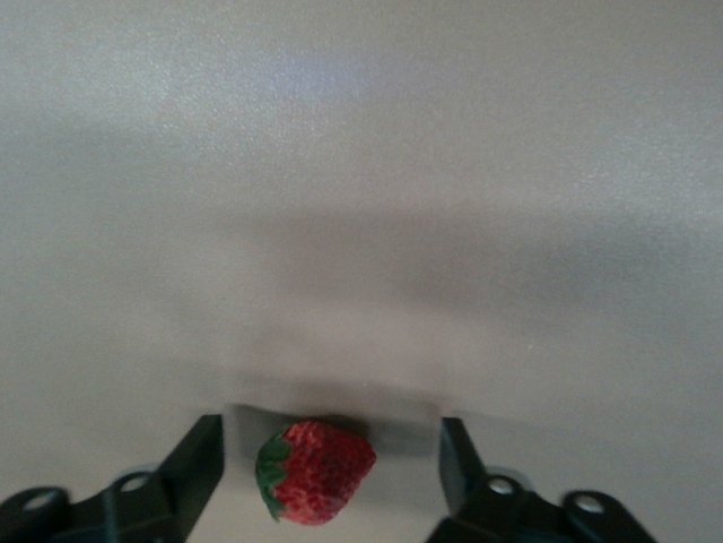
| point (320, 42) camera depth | 0.129 meters |
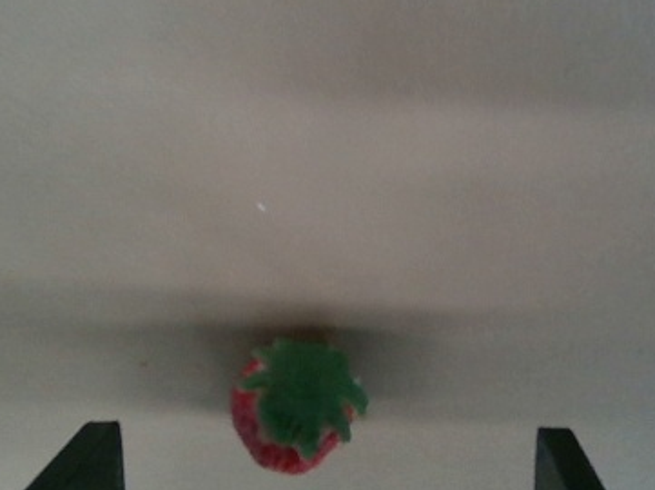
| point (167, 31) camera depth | 0.152 meters |
